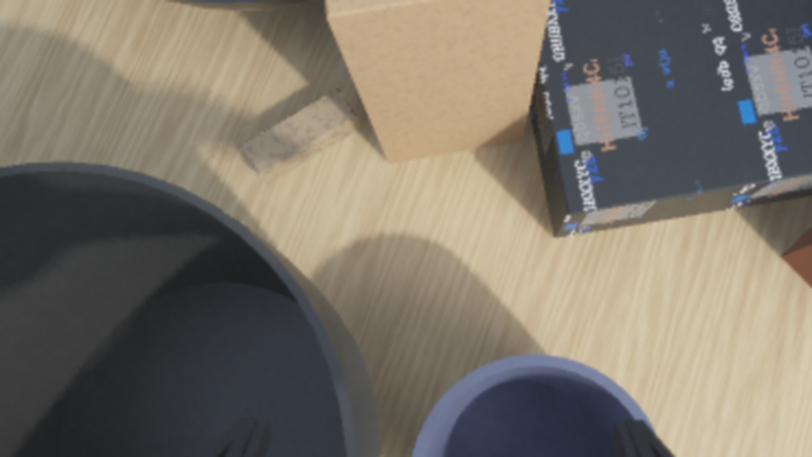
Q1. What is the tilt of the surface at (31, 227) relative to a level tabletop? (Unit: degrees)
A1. 86

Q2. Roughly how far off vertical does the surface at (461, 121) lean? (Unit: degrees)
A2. 0

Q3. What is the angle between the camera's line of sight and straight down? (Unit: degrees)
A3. 14

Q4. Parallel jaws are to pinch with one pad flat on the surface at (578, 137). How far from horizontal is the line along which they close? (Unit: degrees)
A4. 90

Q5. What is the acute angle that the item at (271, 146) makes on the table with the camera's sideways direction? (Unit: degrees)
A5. 32

